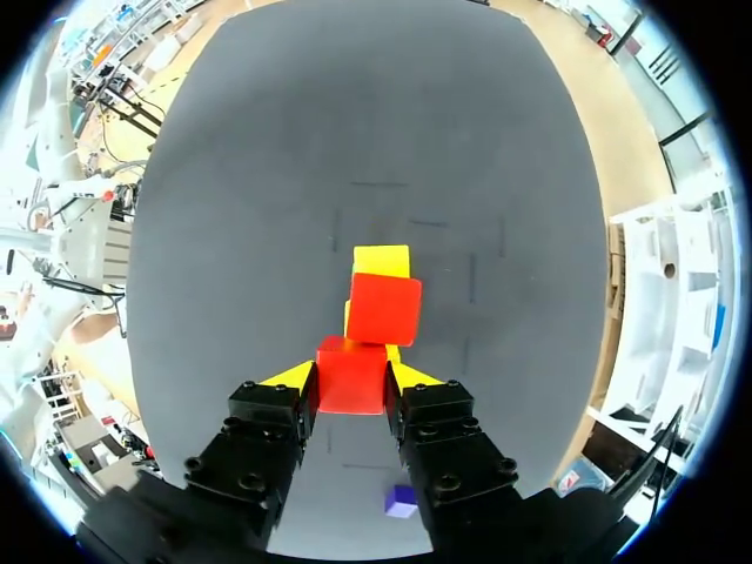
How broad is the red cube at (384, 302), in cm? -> 2.9
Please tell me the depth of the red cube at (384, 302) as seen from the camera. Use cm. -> 10.3
